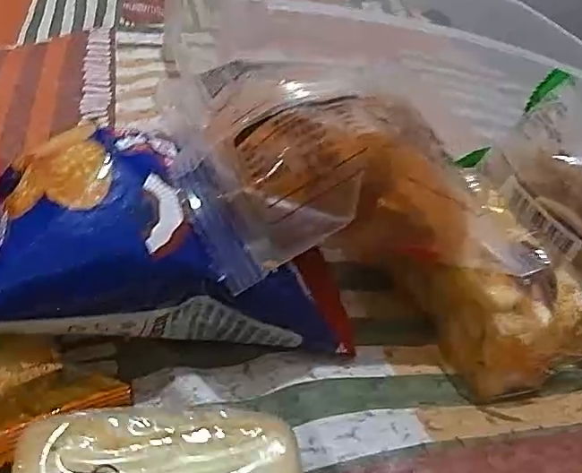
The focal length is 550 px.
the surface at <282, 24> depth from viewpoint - 187 mm
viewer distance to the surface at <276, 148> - 129 mm
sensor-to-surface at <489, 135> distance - 241 mm
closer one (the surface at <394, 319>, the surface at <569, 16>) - the surface at <394, 319>
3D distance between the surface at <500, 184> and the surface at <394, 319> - 63 mm
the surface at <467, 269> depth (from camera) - 151 mm
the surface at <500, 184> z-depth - 184 mm
